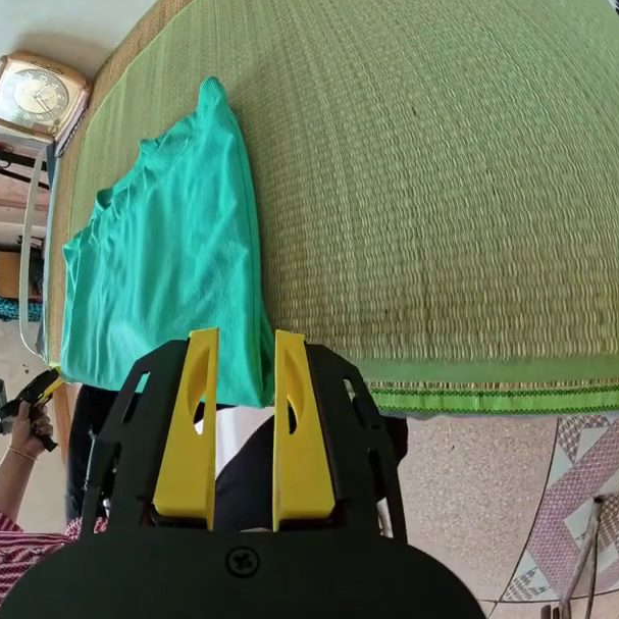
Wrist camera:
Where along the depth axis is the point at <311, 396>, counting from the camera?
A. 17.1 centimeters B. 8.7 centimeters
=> B.
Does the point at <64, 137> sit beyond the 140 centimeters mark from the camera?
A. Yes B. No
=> B.
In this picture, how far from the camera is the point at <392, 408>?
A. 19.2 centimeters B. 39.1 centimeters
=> A.
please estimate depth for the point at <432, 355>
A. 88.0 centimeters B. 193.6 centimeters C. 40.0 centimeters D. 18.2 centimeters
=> D.
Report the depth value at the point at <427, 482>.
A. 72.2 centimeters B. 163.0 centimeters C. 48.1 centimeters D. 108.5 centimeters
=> A.
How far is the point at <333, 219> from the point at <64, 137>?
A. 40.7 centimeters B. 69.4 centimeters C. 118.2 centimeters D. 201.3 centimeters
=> C.
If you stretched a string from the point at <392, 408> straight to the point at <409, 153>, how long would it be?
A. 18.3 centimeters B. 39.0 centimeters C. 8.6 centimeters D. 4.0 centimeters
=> A.
